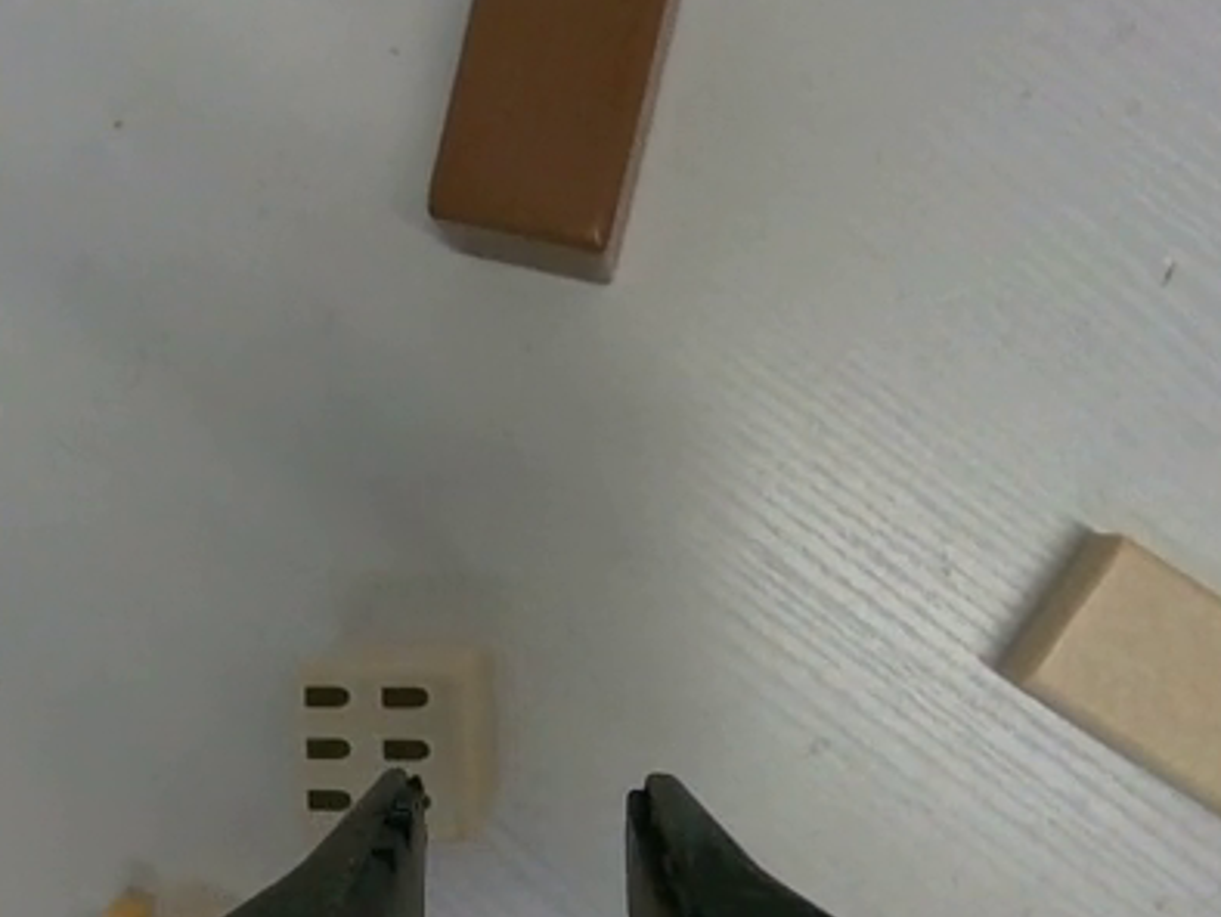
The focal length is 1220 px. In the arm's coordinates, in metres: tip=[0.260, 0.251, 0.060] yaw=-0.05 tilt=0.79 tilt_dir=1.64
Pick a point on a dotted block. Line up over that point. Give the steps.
Dotted block: at (395, 735)
Where the gripper would land: (573, 715)
Gap right in the image ≈ -0.026 m
Gap up in the image ≈ 0.001 m
Image right, in the arm's axes = (cos(yaw), sin(yaw)) = (cos(-0.05), sin(-0.05)) = (0.999, -0.050)
Image up, in the arm's axes = (-sin(yaw), cos(yaw)) = (0.050, 0.999)
Move = gap right × image right + gap up × image up = -0.026 × (0.999, -0.050) + 0.001 × (0.050, 0.999) = (-0.026, 0.002) m
New position = tip + move = (0.260, 0.251) + (-0.026, 0.002) = (0.234, 0.253) m
Distance to move = √((-0.026)² + 0.002²) = 0.026 m
Already lined up (within 0.02 m)? 0.026 ≥ 0.02, so no
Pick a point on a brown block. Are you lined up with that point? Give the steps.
Brown block: at (562, 60)
Where the gripper would land: (573, 715)
Gap right in the image ≈ 0.001 m
Gap up in the image ≈ 0.105 m
Image right, in the arm's axes = (cos(yaw), sin(yaw)) = (cos(-0.05), sin(-0.05)) = (0.999, -0.050)
Image up, in the arm's axes = (-sin(yaw), cos(yaw)) = (0.050, 0.999)
Move = gap right × image right + gap up × image up = 0.001 × (0.999, -0.050) + 0.105 × (0.050, 0.999) = (0.006, 0.105) m
New position = tip + move = (0.260, 0.251) + (0.006, 0.105) = (0.266, 0.356) m
Distance to move = √(0.006² + 0.105²) = 0.105 m
Lined up (within 0.02 m)? 0.105 ≥ 0.02, so no
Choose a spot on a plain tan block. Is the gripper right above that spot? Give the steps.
Plain tan block: at (1207, 698)
Where the gripper would land: (573, 715)
Gap right in the image ≈ 0.105 m
Gap up in the image ≈ 0.006 m
Image right, in the arm's axes = (cos(yaw), sin(yaw)) = (cos(-0.05), sin(-0.05)) = (0.999, -0.050)
Image up, in the arm's axes = (-sin(yaw), cos(yaw)) = (0.050, 0.999)
Move = gap right × image right + gap up × image up = 0.105 × (0.999, -0.050) + 0.006 × (0.050, 0.999) = (0.105, 0.001) m
New position = tip + move = (0.260, 0.251) + (0.105, 0.001) = (0.365, 0.252) m
Distance to move = √(0.105² + 0.001²) = 0.105 m
Lined up (within 0.02 m)? 0.105 ≥ 0.02, so no
